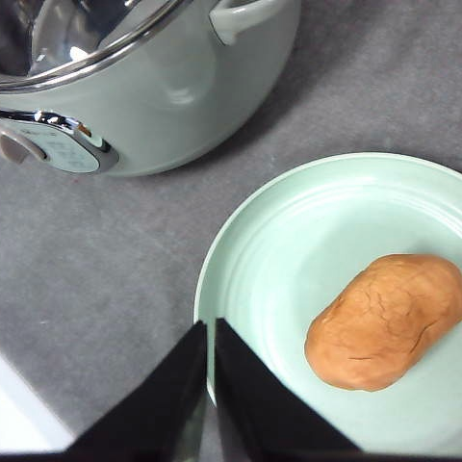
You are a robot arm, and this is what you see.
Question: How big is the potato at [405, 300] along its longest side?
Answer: 8.8 cm

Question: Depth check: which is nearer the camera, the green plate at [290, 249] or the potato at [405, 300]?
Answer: the potato

